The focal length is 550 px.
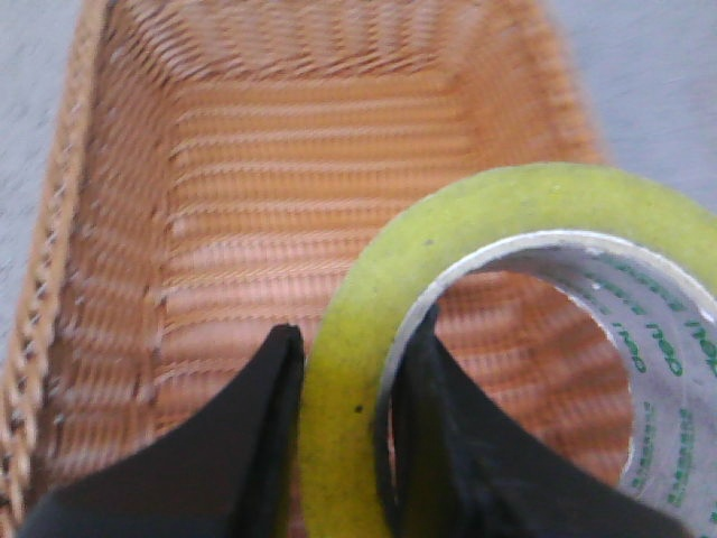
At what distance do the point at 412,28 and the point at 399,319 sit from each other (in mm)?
262

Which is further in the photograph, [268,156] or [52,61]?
[52,61]

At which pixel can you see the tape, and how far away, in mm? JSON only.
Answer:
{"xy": [370, 291], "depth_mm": 113}

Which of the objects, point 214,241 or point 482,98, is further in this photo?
point 482,98

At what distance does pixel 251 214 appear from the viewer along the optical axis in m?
0.28

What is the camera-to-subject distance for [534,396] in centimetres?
24.5

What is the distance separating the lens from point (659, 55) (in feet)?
1.21

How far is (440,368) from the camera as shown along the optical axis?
0.10 m

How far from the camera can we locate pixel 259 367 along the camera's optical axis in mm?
100

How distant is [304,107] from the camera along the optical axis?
0.32 metres

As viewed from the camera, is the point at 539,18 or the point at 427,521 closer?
the point at 427,521

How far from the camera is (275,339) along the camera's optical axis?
11.4cm

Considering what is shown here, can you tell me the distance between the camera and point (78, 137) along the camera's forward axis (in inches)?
9.25

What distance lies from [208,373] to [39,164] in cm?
16.1

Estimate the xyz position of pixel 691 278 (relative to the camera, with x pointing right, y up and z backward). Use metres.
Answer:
(0.068, -0.007, -0.113)

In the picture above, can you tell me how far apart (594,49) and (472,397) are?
1.142 ft

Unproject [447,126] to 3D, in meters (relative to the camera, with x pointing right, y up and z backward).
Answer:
(0.051, 0.068, -0.318)

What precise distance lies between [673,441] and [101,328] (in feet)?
0.66
